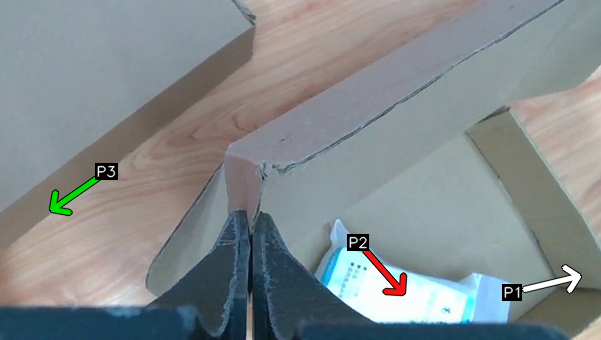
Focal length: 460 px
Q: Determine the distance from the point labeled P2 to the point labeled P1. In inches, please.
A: 6.8 in
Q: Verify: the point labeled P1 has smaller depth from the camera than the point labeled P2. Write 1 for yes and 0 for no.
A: 0
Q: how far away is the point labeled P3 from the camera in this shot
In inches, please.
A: 13.7 in
